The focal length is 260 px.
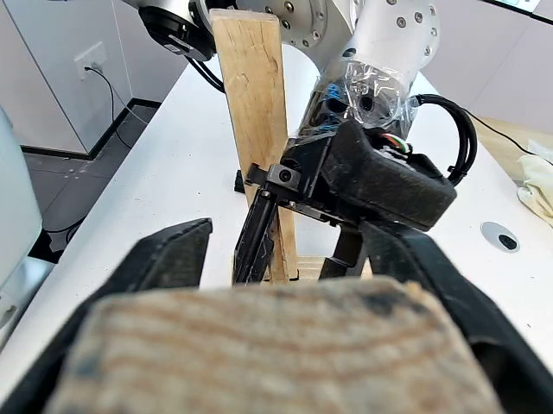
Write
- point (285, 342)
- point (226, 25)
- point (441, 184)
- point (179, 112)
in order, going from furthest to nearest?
point (179, 112), point (226, 25), point (441, 184), point (285, 342)

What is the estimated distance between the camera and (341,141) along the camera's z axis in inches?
4.10

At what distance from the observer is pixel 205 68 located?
0.829 ft

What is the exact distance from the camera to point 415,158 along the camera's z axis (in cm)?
11.3

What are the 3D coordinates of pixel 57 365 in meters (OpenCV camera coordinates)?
(-0.040, 0.027, 0.046)

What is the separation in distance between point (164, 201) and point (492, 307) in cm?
34.2

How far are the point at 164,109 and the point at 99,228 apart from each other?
0.912ft

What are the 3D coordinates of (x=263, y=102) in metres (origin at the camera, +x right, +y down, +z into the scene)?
(-0.012, -0.074, 0.172)

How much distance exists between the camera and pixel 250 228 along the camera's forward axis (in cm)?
14.3

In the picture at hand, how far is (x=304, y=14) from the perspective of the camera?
174 mm

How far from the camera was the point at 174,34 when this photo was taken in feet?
0.663

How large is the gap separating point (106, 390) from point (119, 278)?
28 mm

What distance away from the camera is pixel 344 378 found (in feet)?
0.138

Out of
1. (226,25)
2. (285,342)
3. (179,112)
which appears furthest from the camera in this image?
(179,112)

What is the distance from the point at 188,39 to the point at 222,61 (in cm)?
7.7

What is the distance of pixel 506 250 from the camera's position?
0.345 m

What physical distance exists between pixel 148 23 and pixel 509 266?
0.461m

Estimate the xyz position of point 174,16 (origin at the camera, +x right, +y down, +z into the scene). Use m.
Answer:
(-0.079, -0.147, 0.194)

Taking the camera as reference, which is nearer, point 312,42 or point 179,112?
point 312,42

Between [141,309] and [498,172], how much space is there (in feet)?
1.967

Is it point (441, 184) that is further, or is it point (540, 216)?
point (540, 216)

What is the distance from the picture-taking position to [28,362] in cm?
20.4

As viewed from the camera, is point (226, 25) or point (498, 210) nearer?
point (226, 25)
